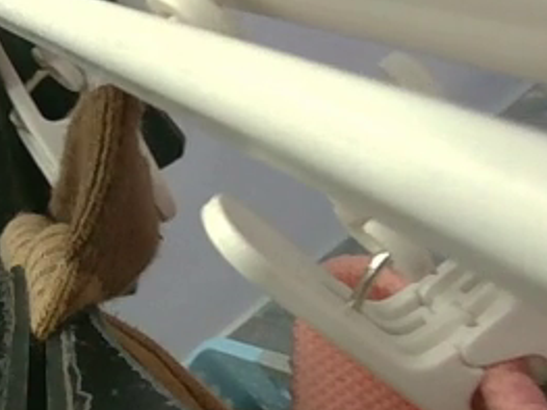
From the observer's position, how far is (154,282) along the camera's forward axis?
84.3cm

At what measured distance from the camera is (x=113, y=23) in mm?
99

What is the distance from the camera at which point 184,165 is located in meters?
0.811

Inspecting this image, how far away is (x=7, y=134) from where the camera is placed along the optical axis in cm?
17.7

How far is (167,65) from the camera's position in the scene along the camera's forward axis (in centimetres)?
8.8

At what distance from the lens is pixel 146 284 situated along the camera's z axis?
0.841 meters

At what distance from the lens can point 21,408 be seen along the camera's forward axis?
0.087 metres

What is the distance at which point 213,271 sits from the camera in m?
0.854
